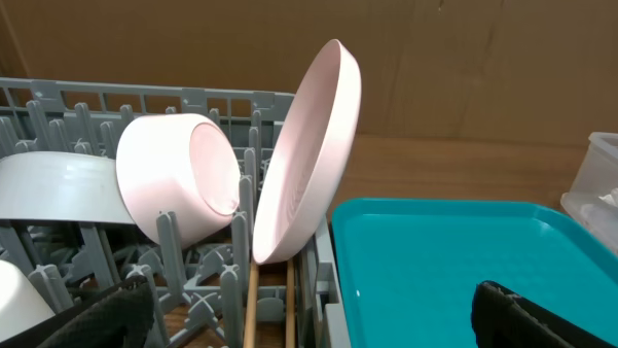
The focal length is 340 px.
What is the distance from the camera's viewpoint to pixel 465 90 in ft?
1.906

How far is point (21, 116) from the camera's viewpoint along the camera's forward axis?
0.450 metres

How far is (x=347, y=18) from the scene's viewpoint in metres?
0.516

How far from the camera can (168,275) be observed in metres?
0.261

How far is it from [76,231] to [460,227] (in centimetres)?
40.3

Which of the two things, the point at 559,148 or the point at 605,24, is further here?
the point at 559,148

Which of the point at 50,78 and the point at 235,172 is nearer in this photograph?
the point at 235,172

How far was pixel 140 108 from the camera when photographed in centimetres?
49.3

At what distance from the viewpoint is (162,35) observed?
1.724ft

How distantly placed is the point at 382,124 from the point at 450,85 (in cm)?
13.4

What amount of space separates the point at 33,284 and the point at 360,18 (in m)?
0.505

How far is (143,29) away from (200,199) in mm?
397

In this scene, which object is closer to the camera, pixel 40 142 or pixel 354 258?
pixel 354 258

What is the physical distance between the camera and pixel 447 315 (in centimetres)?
28.8

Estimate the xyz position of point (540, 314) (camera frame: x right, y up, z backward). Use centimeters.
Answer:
(5.0, -3.1, -7.1)

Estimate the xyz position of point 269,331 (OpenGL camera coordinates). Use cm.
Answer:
(-3.1, -12.4, -26.3)

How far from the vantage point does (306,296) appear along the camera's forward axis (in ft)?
0.737

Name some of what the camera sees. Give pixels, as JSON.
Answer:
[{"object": "plate", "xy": [309, 153]}]
